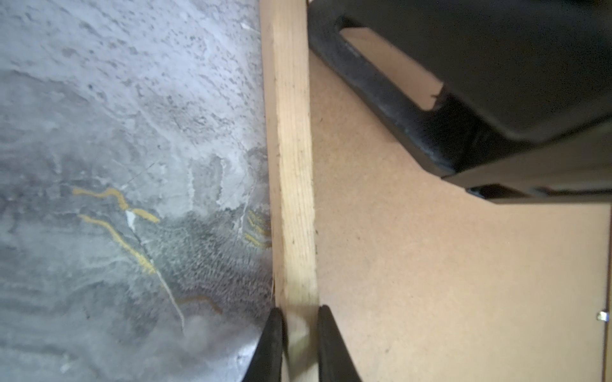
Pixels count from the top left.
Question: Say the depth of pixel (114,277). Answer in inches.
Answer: About 3.2 inches

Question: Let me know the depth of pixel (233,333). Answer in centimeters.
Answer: About 9.8 centimeters

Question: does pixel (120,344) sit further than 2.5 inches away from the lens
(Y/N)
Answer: Y

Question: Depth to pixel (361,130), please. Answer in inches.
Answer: About 4.0 inches

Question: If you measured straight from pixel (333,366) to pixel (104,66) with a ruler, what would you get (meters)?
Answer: About 0.122 meters

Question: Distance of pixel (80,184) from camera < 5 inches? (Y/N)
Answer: Y

